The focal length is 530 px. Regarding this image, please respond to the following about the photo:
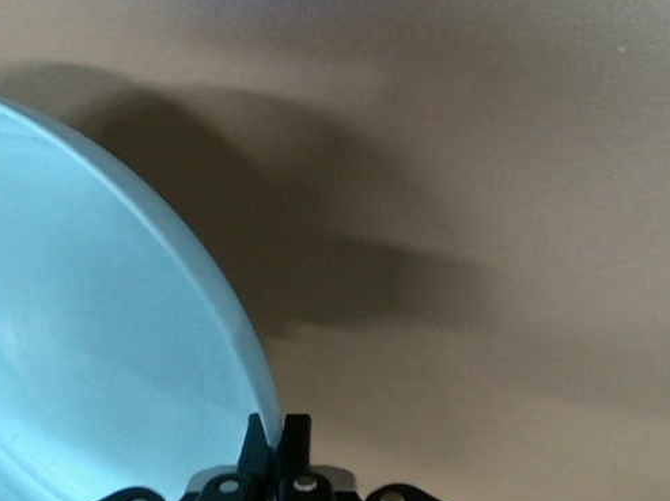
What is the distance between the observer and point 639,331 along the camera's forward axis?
7.05 inches

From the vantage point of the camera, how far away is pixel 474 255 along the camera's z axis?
182 millimetres

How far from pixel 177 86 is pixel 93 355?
0.10m

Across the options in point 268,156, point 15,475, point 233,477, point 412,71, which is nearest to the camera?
point 233,477

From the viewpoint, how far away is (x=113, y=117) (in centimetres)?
19.3

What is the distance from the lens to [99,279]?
16.8cm

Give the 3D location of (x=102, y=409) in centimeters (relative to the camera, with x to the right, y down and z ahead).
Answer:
(-8.7, 6.0, 19.4)

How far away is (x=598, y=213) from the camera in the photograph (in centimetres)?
16.4

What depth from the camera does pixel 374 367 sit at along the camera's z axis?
0.22 metres

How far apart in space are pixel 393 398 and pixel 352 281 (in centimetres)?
5.8

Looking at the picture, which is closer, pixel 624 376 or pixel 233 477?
pixel 233 477

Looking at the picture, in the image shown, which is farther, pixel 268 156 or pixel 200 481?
pixel 268 156

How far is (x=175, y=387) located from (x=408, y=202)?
0.331ft

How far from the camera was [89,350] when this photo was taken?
0.18 meters

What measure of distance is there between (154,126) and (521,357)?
160 mm

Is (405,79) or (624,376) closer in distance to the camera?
(405,79)

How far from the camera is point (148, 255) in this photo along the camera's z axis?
156 mm

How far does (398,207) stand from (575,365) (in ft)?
0.28

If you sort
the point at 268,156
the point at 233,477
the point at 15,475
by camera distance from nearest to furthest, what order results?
the point at 233,477 < the point at 268,156 < the point at 15,475

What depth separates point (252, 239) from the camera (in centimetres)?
20.3

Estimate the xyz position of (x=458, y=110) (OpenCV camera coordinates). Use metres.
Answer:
(0.037, -0.042, 0.160)

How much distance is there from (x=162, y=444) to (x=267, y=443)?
7.0 centimetres

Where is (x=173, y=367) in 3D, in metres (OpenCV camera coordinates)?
(-0.054, 0.039, 0.174)
